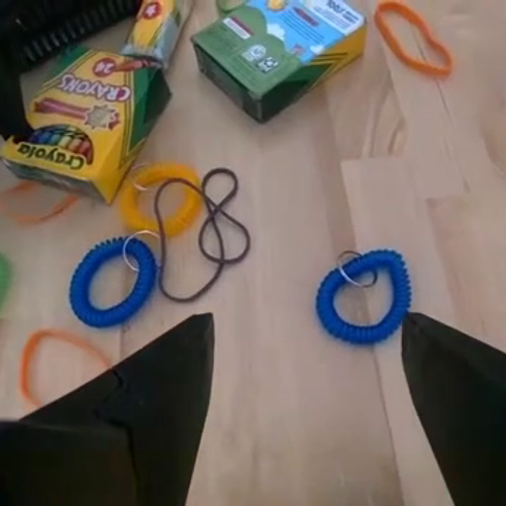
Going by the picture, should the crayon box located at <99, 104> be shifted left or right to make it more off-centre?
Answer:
left
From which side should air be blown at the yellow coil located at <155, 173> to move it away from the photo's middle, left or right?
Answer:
right
